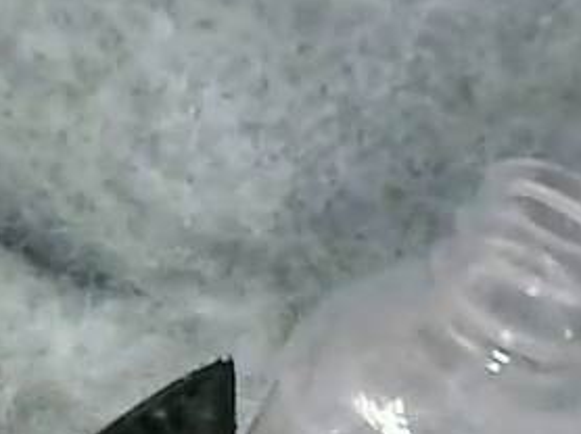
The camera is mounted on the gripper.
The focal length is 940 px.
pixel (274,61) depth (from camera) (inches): 4.5
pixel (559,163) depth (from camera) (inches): 4.6
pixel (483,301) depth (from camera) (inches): 5.0
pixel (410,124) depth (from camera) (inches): 4.6
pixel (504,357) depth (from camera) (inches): 5.1
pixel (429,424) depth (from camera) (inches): 5.2
